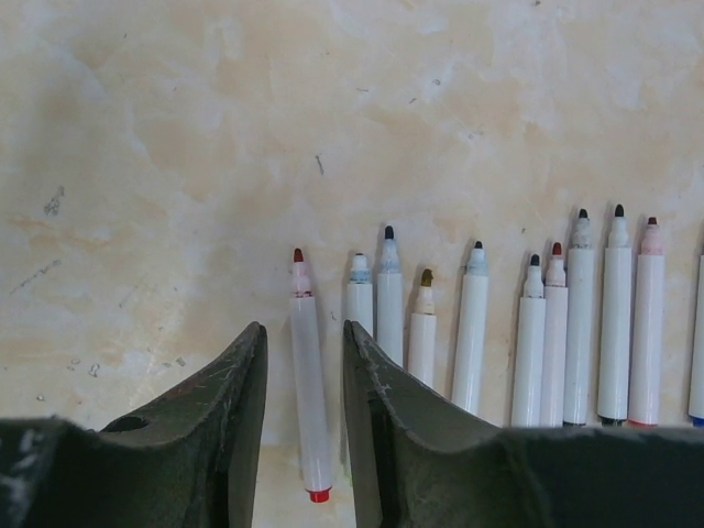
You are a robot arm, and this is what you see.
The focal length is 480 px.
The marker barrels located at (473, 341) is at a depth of 17.7 centimetres.
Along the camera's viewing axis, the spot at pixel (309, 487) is 16.9 centimetres out.
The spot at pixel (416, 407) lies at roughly 8.4 centimetres from the camera.
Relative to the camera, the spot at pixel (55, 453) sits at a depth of 3.2 centimetres.
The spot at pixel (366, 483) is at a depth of 8.9 centimetres.
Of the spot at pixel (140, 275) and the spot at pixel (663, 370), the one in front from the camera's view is the spot at pixel (140, 275).
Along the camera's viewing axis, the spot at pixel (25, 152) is 14.9 centimetres out.
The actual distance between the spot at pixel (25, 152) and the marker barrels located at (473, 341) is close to 16.8 centimetres.
